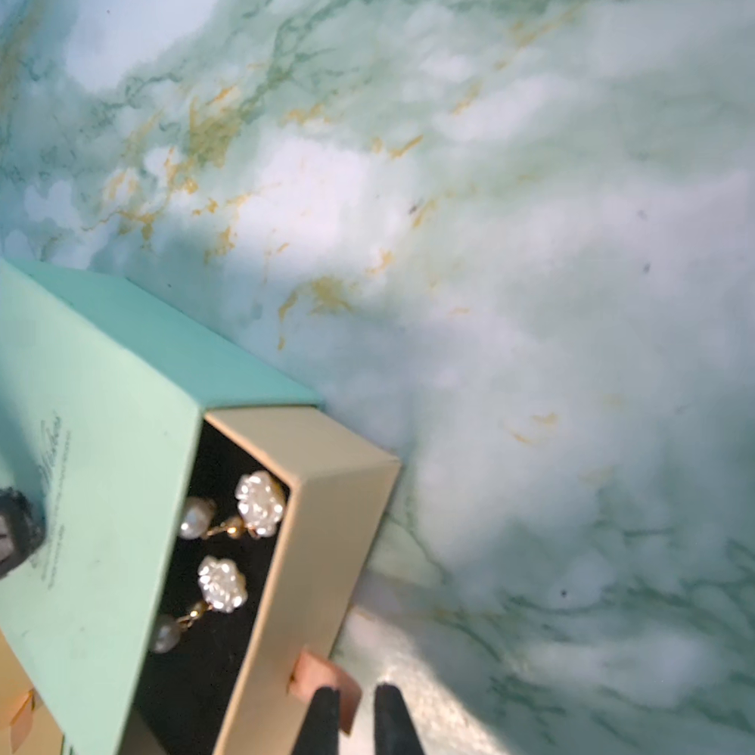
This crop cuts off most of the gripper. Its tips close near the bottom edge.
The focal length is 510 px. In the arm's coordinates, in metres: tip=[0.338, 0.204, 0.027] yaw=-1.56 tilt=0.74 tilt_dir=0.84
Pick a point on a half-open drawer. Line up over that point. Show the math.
Half-open drawer: at (325, 532)
Spot straight below the gripper: (386, 680)
Error right in the picture ≈ -0.001 m
Error up in the picture ≈ 0.033 m
Picture right, in the arm's axes = (cos(yaw), sin(yaw)) = (cos(-1.56), sin(-1.56)) = (0.011, -1.000)
Picture up, in the arm's axes = (-sin(yaw), cos(yaw)) = (1.000, 0.011)
Move = error right × picture right + error up × picture up = -0.001 × (0.011, -1.000) + 0.033 × (1.000, 0.011) = (0.033, 0.001) m
Target = tip + move = (0.338, 0.204) + (0.033, 0.001) = (0.371, 0.205) m
Distance to move = √(0.033² + 0.001²) = 0.033 m
Lined up before the move (within 0.02 m)? 0.033 ≥ 0.02, so no
